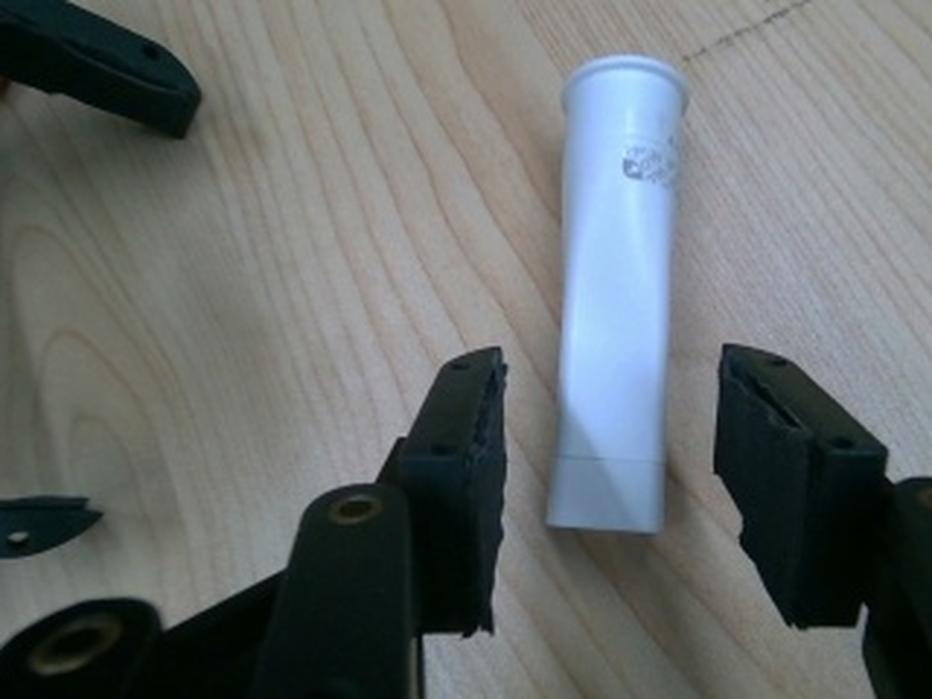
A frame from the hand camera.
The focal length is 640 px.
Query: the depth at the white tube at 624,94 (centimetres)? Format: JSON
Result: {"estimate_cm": 11.9}
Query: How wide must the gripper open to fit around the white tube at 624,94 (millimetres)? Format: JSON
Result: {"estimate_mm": 18}
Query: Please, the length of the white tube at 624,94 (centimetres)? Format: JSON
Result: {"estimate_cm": 8.7}
